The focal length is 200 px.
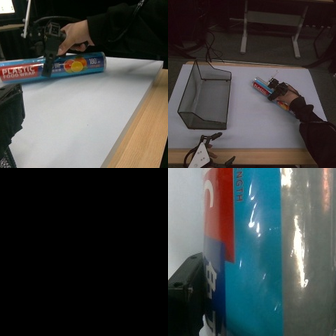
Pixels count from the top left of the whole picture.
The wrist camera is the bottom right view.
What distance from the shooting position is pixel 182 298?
0.07 metres

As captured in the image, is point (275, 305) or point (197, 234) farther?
point (197, 234)

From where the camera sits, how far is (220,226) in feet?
0.22

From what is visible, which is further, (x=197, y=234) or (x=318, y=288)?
(x=197, y=234)

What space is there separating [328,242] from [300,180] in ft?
0.07

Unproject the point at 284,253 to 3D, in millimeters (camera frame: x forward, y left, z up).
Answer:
(61, -10, 0)

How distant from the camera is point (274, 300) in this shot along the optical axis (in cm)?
6.1

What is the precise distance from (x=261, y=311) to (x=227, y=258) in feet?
0.07

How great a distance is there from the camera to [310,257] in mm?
61

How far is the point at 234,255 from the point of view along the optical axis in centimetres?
6.5

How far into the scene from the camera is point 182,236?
0.415ft

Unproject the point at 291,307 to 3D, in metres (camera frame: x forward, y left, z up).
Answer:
(0.061, -0.012, -0.017)

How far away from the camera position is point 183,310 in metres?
0.07

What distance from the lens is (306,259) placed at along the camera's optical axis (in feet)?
0.20

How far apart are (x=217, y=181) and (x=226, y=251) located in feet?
0.08

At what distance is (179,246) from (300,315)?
0.302ft

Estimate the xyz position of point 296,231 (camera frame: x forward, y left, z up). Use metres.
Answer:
(0.061, -0.013, 0.006)

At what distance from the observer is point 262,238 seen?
2.43 inches

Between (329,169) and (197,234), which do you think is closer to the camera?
(329,169)
